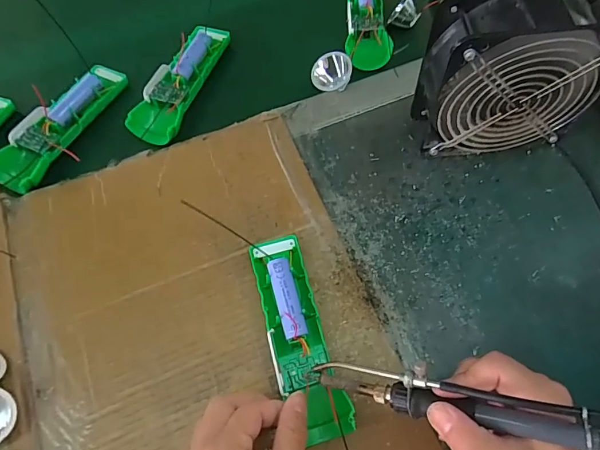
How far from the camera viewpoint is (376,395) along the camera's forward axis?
0.272 metres

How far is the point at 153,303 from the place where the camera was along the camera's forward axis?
36.3cm

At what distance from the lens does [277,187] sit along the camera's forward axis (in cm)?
39.5

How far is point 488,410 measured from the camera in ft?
0.781

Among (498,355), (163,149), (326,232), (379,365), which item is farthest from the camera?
(163,149)

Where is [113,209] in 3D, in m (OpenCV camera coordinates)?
(-0.168, -0.014, 0.395)

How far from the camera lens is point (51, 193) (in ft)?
1.327

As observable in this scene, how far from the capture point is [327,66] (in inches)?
16.24

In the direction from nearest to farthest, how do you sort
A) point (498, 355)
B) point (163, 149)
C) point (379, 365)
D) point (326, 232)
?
point (498, 355) → point (379, 365) → point (326, 232) → point (163, 149)

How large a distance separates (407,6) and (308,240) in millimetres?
269

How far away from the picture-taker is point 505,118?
343 millimetres

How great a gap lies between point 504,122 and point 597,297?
170 mm

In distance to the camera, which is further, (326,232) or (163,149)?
(163,149)

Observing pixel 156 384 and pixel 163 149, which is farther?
pixel 163 149

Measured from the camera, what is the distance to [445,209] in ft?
1.249

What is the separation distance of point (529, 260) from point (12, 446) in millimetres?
429

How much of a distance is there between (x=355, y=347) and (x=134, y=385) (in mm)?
175

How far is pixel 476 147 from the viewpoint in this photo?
38.0cm

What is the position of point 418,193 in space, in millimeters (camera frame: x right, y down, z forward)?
(113, -30, 388)

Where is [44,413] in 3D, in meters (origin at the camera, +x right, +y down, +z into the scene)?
(-0.189, 0.141, 0.329)

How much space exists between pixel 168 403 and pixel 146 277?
0.342ft

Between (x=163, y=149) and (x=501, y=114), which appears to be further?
(x=163, y=149)

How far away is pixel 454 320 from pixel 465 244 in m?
0.069
